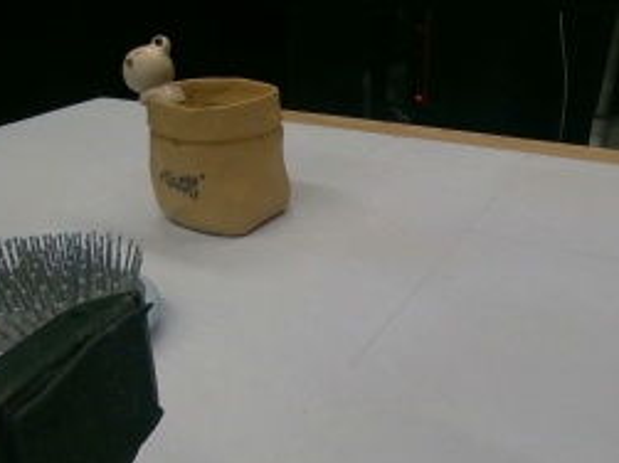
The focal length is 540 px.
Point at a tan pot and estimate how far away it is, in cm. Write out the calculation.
Position in the image: (218, 153)
Edge pixels: (152, 162), (283, 152)
Size in the image = sqrt((283 - 152)**2 + (162 - 152)**2) = 131 px
Physical size ~ 7.6 cm
Distance = focal length * physical size / size in the image = 540 * 7.6 / 131 = 31.3 cm
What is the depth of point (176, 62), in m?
1.47
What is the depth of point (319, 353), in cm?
23.2
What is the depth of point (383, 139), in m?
0.48
